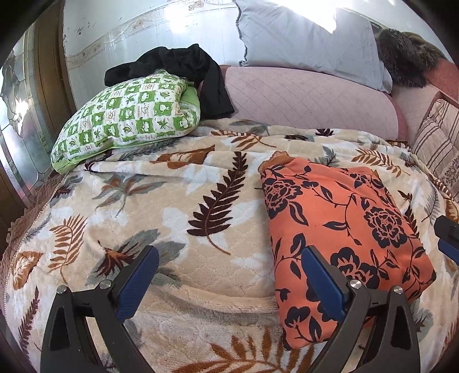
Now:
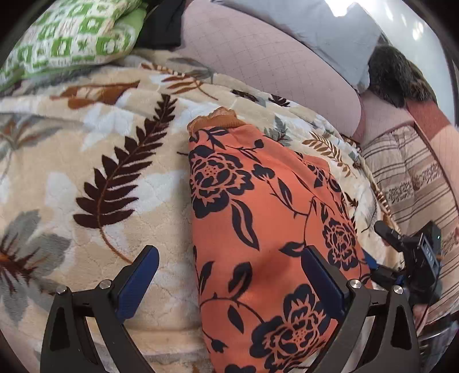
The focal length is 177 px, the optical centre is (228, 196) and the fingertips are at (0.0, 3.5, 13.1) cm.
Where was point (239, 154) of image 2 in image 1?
[293, 178]
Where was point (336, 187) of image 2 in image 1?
[379, 184]
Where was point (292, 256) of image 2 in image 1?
[335, 229]
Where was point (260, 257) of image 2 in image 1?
[309, 229]
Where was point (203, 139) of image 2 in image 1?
[269, 174]
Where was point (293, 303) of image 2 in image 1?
[339, 260]
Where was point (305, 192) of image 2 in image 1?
[344, 191]
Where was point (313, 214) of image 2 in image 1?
[352, 204]
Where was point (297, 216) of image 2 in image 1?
[338, 206]
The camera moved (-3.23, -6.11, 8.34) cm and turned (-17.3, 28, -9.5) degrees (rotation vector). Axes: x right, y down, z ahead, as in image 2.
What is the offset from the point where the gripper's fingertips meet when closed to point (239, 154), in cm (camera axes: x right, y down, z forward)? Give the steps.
Match in image 1: (293, 178)
Lens distortion: too large to triangulate
Depth ≈ 18.7 cm
Right of the camera = (x − centre x) × depth / focal length = (239 − 228) × 18.7 / 177 = 1.2 cm
Down from the camera = (y − centre y) × depth / focal length = (154 − 196) × 18.7 / 177 = -4.4 cm
From the fingertips = (right, down, depth) − fingertips = (1.2, -4.4, 18.7) − (0.0, 3.5, 13.1) = (1.2, -7.9, 5.6) cm
Would the fingertips close on that exact spot? no
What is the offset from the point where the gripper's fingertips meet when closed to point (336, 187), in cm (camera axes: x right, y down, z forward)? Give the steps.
Match in image 1: (379, 184)
Lens distortion: too large to triangulate
Depth ≈ 25.5 cm
Right of the camera ≈ 17.9 cm
Down from the camera ≈ -1.5 cm
From the fingertips = (right, down, depth) − fingertips = (17.9, -1.5, 25.5) − (0.0, 3.5, 13.1) = (17.9, -5.0, 12.4) cm
Would the fingertips close on that exact spot? no
